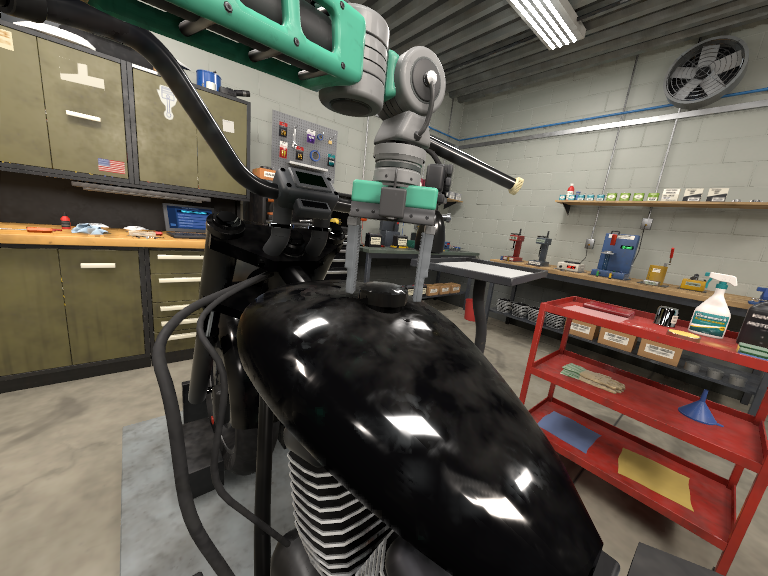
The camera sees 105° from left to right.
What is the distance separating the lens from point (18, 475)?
1.218 metres

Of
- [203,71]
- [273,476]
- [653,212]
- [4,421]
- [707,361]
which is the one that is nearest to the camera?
[273,476]

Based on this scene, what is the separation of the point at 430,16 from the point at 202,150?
7.759 feet

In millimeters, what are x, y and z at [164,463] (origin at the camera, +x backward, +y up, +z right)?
(-1129, -672, -840)

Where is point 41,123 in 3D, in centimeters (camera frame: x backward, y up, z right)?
(-173.1, 96.5, -201.0)

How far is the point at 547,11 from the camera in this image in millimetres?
2383

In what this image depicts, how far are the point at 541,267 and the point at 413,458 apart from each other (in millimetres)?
3333

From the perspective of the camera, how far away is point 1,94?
5.316ft

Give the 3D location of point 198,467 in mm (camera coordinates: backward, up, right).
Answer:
(-1001, -609, -630)

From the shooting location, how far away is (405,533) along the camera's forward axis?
0.260 metres

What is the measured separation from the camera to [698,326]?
1272mm

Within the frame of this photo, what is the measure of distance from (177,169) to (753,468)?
3.328m

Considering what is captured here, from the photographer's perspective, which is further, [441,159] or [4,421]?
[441,159]

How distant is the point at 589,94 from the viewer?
3283mm

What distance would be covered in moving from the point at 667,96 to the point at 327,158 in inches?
129.54

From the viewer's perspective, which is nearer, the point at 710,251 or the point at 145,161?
the point at 145,161

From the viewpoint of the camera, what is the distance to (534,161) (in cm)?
376.3

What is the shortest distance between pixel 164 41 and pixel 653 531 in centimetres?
420.5

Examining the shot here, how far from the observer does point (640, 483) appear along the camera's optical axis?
1271mm

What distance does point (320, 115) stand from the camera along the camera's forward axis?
10.299ft

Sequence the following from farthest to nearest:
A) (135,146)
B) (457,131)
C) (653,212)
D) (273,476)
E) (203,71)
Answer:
(457,131) > (653,212) > (203,71) > (135,146) > (273,476)

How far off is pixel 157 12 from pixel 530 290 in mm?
4244

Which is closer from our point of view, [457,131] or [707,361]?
[707,361]
